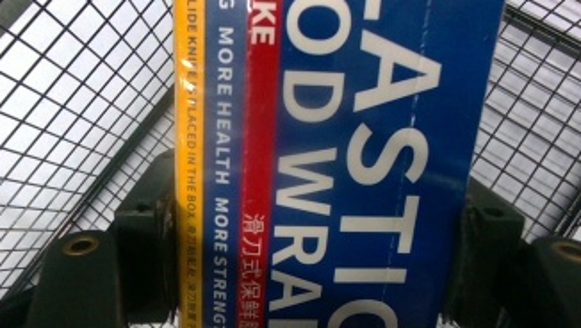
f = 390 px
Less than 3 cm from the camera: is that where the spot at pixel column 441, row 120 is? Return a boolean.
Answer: False
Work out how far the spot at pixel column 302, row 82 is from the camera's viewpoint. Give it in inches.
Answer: ~2.3 in.
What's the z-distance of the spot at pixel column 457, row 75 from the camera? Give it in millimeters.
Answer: ~61 mm.
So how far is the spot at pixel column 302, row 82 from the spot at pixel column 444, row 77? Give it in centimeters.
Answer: ~2.2 cm.
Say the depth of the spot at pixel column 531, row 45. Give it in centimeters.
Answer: ~21.4 cm.
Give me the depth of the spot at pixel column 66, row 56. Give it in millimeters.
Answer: ~222 mm.
